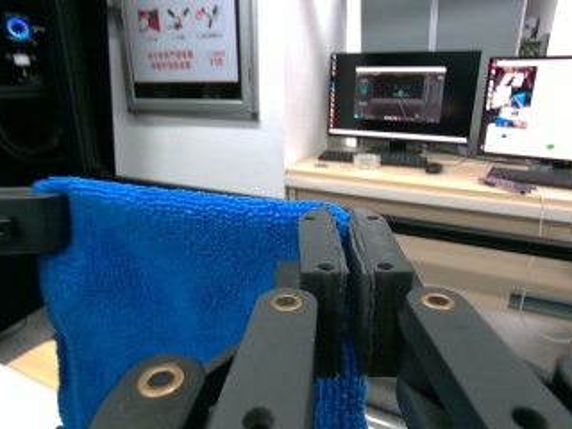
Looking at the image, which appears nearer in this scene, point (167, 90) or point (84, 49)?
point (84, 49)

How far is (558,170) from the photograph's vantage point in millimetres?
1367

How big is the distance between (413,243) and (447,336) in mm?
1381

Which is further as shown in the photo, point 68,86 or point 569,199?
point 68,86

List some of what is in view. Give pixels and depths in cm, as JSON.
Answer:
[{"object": "towel", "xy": [174, 286], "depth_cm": 15.9}]

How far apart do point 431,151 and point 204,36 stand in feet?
3.528

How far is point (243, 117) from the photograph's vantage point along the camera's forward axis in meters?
1.465

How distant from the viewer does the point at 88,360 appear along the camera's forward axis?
186mm

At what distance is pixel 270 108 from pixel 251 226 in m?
1.347

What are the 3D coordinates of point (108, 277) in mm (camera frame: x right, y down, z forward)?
(-77, 28, 172)

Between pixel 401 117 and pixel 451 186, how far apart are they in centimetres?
51.8

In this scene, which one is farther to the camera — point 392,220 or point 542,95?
point 542,95

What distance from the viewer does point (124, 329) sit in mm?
176

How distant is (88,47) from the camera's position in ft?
4.629

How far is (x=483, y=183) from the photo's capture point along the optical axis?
1258 mm

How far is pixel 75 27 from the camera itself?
1.369 metres

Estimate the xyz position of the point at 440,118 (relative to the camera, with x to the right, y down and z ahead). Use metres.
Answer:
(0.634, -0.392, 1.561)

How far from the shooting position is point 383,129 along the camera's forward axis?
169.3 cm
